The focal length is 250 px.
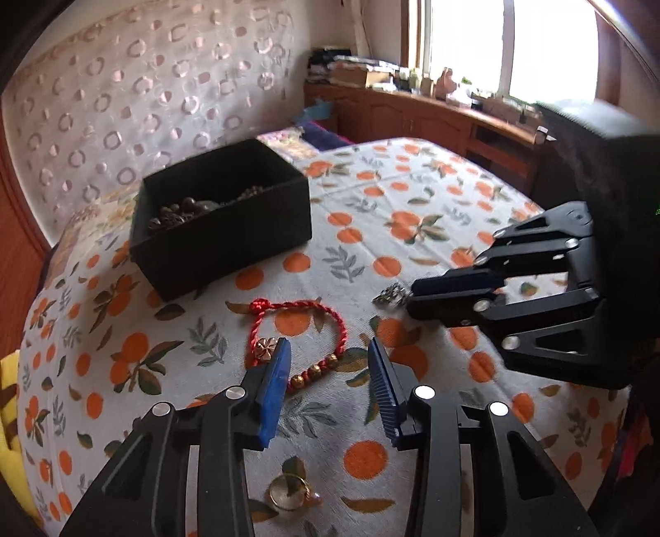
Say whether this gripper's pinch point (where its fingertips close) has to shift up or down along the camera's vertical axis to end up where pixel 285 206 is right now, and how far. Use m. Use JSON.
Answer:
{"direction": "up", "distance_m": 0.084}

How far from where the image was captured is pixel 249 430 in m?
0.06

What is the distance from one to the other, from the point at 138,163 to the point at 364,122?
5.501 ft

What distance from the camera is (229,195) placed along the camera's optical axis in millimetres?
242

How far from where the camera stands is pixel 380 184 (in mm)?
263

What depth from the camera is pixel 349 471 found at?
0.10 m

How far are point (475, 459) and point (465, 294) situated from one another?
0.288ft

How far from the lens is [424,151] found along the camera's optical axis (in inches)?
13.52

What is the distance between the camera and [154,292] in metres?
0.17

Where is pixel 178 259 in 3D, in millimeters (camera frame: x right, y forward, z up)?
(-98, 143, 14)

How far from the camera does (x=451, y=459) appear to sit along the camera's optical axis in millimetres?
47

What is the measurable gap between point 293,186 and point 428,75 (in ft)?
5.85

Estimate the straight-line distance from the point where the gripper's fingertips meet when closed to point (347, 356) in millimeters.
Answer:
15

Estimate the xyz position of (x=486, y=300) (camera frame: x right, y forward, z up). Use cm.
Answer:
(8.1, 11.2, -1.0)

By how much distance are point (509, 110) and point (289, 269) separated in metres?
1.61

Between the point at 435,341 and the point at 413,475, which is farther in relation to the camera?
the point at 435,341

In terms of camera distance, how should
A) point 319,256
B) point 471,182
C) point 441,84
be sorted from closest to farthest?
point 319,256 → point 471,182 → point 441,84

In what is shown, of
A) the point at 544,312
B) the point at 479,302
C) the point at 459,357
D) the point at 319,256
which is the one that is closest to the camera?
the point at 544,312

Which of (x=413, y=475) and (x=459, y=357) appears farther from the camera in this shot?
(x=459, y=357)

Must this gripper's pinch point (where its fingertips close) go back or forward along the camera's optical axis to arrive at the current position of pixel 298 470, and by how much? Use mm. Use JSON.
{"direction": "back", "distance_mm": 34}

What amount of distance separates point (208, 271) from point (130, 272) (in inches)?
3.94

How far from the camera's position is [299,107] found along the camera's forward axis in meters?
1.81

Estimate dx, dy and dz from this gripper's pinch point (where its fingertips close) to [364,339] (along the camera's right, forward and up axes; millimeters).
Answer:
(20, 15, 1)

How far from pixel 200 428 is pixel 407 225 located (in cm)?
21.1

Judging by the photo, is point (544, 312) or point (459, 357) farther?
point (459, 357)

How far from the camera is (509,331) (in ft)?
0.32

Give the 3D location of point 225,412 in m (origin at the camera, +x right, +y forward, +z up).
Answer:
(-0.032, 0.065, -0.040)
